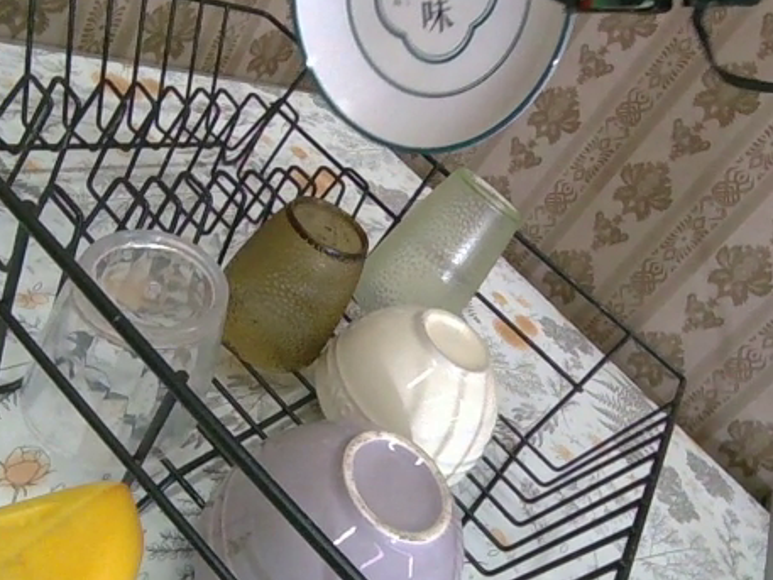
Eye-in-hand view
> If someone at the camera is told to take the rightmost of the two, which do they pick, the pale green tumbler or the amber cup?
the pale green tumbler
> If every pixel's x were replaced by width minus x, which side would the black dish rack at x=76, y=354 land on, right or left?
right
> To shrink the gap between the pale green tumbler and the amber cup, which way in the picture should the pale green tumbler be slid, right or left?
left
